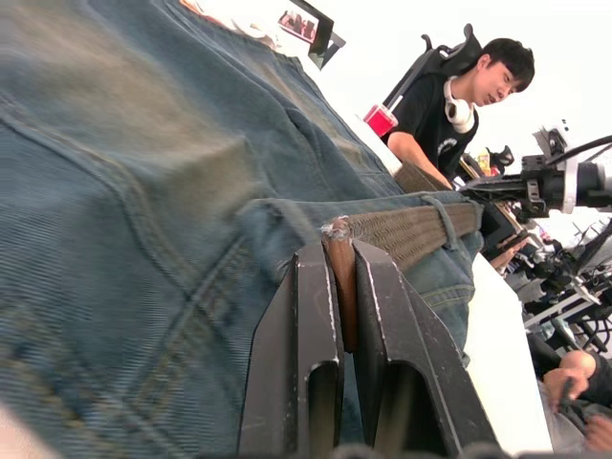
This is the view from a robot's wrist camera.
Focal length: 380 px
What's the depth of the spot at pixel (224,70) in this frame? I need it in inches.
Around 12.1 inches.
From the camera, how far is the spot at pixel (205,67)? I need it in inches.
Close to 11.4 inches.
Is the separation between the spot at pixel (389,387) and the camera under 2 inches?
No.
